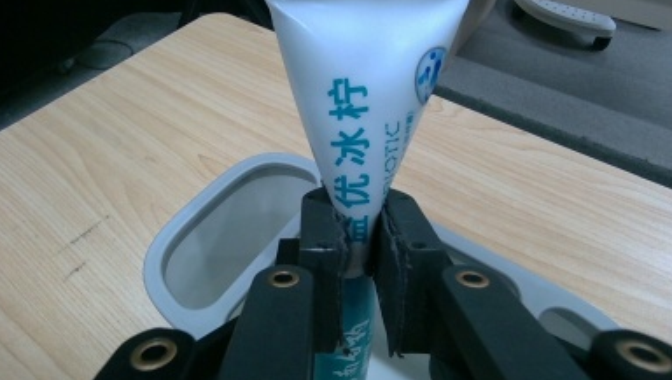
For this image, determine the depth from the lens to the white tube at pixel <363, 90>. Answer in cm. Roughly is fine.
8
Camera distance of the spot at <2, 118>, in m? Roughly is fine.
1.17
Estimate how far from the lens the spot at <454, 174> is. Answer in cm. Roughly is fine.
30
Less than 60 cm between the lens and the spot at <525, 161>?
Yes.
